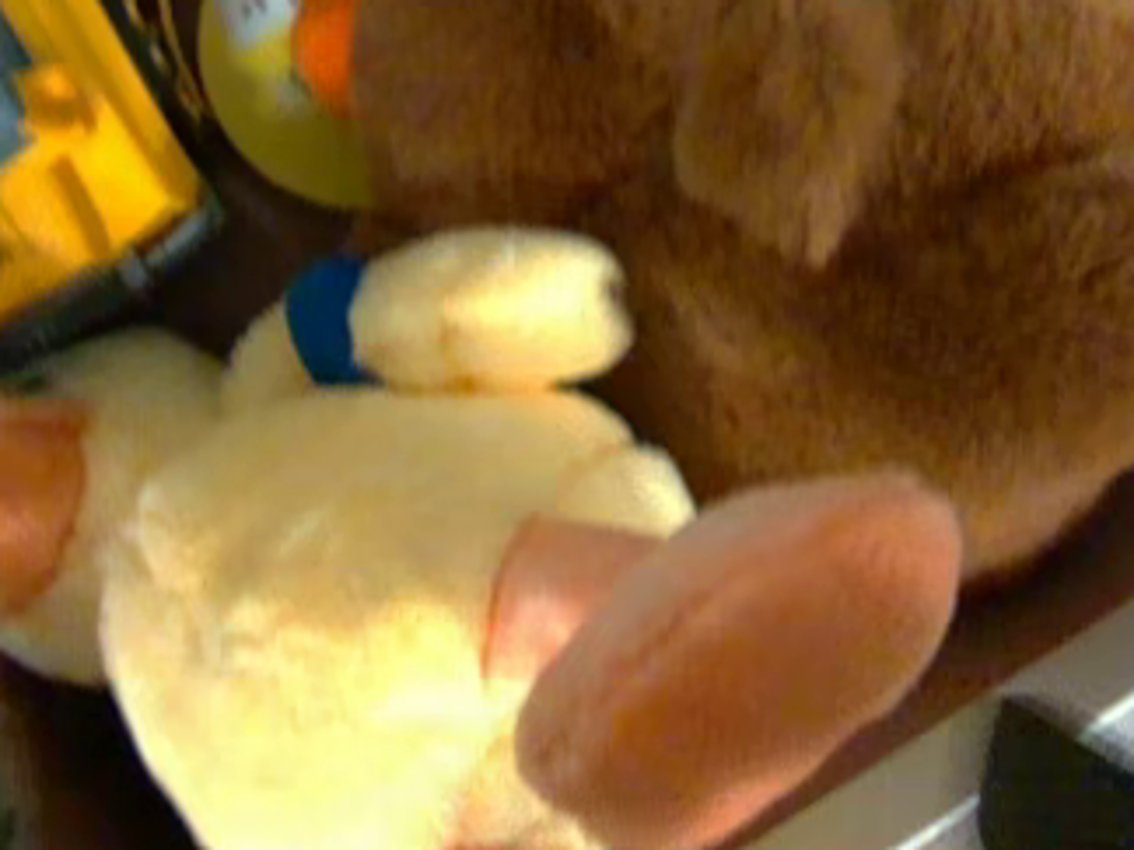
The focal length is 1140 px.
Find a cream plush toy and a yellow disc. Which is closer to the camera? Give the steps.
Cream plush toy: at (474, 683), depth ≈ 11.1 cm
Yellow disc: at (295, 141), depth ≈ 17.1 cm
Compare the depths: 11.1 < 17.1
Closer: cream plush toy
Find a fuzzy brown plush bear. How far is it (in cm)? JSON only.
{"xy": [862, 96], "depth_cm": 10.7}
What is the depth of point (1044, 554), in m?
0.128
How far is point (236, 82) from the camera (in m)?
0.169
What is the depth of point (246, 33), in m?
0.168
